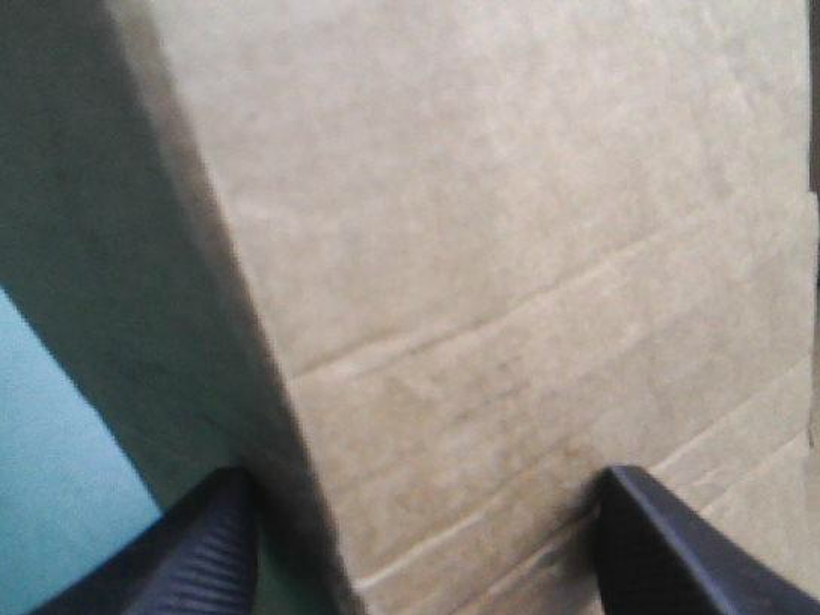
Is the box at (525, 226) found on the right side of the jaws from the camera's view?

Yes.

